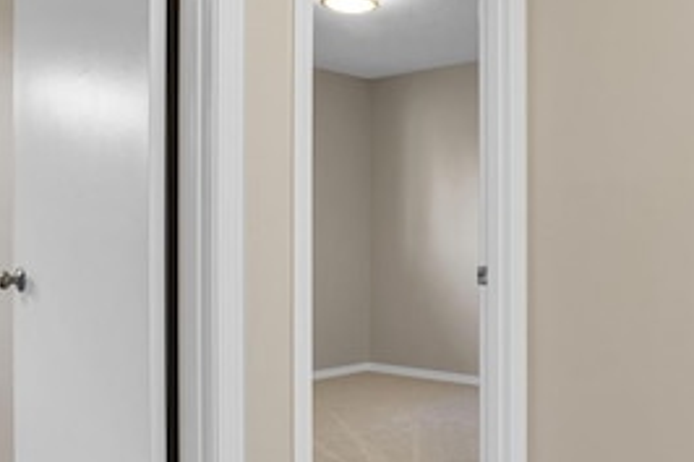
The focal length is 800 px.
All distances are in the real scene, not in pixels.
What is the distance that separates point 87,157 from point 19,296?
0.49m

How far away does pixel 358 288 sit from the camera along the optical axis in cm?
682

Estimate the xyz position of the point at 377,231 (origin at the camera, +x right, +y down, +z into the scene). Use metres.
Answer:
(0.29, 0.00, 6.85)

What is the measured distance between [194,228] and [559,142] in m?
1.21

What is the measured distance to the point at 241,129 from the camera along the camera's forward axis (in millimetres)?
1762

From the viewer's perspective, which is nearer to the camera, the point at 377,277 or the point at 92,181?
the point at 92,181

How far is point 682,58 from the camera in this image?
2.11 metres

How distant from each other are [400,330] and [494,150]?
4303mm

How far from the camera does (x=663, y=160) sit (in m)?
2.15

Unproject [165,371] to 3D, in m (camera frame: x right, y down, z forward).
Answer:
(-0.37, 0.30, 1.82)

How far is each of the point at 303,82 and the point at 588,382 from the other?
1.24 metres

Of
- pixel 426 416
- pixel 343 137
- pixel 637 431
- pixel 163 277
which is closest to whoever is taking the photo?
pixel 163 277

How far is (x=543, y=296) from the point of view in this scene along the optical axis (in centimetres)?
245

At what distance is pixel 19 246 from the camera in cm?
229

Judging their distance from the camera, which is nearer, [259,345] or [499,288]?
[259,345]

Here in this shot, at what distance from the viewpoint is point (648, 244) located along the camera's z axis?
7.19ft

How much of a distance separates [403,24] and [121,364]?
3764 millimetres

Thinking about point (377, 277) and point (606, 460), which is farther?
point (377, 277)

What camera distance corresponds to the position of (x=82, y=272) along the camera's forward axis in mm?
2018

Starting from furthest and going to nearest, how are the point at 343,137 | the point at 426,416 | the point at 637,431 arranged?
the point at 343,137, the point at 426,416, the point at 637,431

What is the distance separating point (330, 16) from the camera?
5.19 meters

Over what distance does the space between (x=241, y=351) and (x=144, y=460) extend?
31cm

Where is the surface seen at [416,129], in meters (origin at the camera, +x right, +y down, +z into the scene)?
(0.59, -0.84, 6.55)
